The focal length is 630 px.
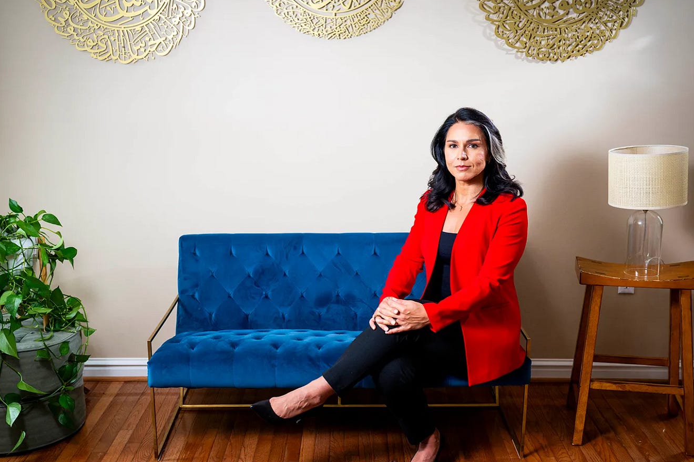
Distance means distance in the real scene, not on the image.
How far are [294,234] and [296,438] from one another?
3.07ft

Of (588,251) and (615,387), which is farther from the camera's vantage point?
(588,251)

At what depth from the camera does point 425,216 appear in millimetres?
2629

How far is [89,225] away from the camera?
3219 mm

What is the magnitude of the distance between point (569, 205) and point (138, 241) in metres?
2.18

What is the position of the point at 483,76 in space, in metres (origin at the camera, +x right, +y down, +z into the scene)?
(0.66, -0.74, 3.05)

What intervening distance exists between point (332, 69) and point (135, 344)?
174cm

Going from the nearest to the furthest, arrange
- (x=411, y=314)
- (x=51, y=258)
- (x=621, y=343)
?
(x=411, y=314), (x=51, y=258), (x=621, y=343)

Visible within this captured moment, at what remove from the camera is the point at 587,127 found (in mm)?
3079

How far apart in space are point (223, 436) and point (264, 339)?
48 centimetres

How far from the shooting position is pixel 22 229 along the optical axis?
2594 millimetres

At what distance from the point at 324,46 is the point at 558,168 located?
4.23 feet

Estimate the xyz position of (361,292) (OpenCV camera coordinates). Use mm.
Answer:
(68, 286, 2953)

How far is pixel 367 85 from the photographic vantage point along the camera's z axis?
307 centimetres

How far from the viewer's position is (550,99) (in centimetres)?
306

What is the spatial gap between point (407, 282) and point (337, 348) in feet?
1.38

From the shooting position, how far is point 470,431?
2.73 m

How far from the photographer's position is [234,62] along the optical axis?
3.07 meters

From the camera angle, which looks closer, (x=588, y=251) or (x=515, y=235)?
(x=515, y=235)

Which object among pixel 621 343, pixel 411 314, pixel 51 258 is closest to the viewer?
pixel 411 314

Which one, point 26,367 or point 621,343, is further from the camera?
point 621,343

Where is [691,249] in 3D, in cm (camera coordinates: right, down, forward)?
(174, 9, 317)

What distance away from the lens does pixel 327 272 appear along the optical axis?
2966mm
